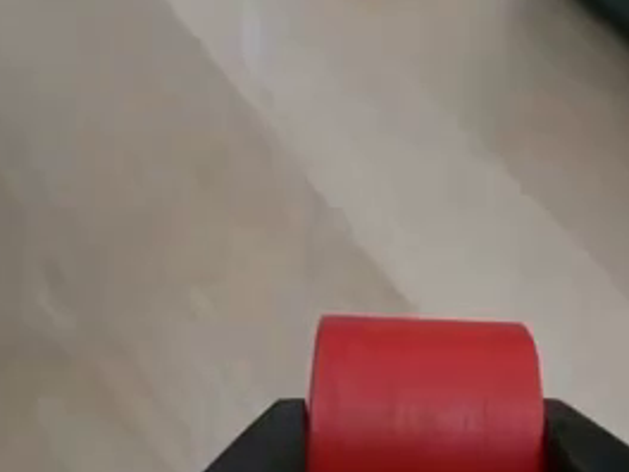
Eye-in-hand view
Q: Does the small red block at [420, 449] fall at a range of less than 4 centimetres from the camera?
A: Nope
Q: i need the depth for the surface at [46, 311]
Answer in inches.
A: 7.6 inches
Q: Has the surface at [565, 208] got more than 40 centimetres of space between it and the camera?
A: Nope
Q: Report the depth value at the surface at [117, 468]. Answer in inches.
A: 6.8 inches
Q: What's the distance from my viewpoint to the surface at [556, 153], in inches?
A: 8.5 inches
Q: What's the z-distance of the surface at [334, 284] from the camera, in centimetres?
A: 19.6 centimetres
